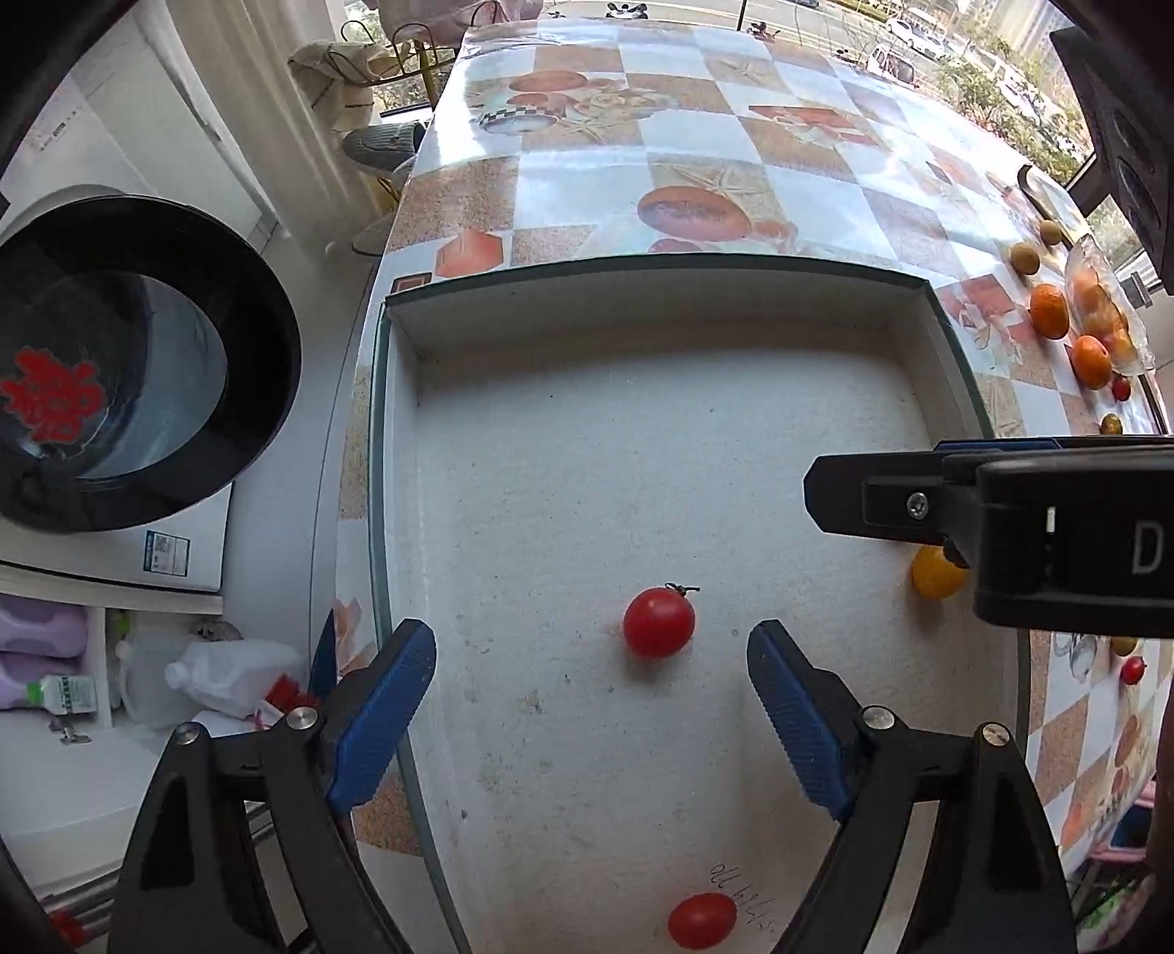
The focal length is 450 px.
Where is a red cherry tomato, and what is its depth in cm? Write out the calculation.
Position in the image: (658, 621)
Opposite edges: (656, 658), (661, 587)
Size in the image = sqrt((661 - 656)^2 + (658 - 587)^2) = 71 px
Actual size: about 2.0 cm
Depth = focal length * actual size / size in the image = 450 * 2.0 / 71 = 12.7 cm
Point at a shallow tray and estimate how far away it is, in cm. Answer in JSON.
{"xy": [585, 435], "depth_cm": 14.8}
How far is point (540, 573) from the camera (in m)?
0.138
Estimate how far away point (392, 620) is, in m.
0.110
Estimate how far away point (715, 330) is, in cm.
15.7
